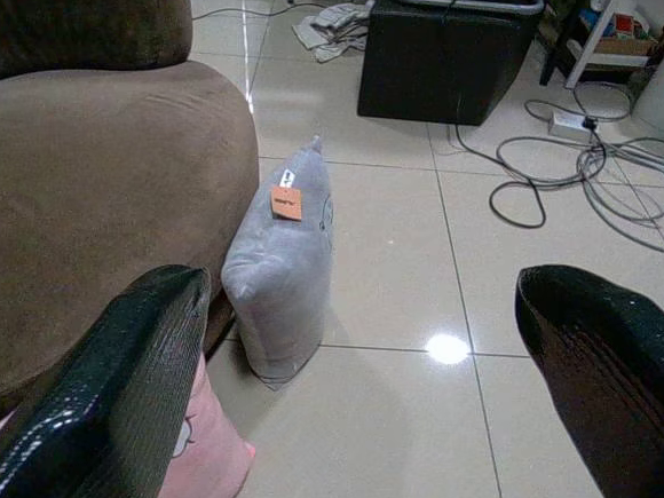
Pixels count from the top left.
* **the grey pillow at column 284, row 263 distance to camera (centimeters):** 55.2
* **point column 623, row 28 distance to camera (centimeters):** 150.1
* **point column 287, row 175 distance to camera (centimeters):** 62.4
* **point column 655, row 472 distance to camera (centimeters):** 6.9
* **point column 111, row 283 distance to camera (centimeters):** 51.6
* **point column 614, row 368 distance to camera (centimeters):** 7.2
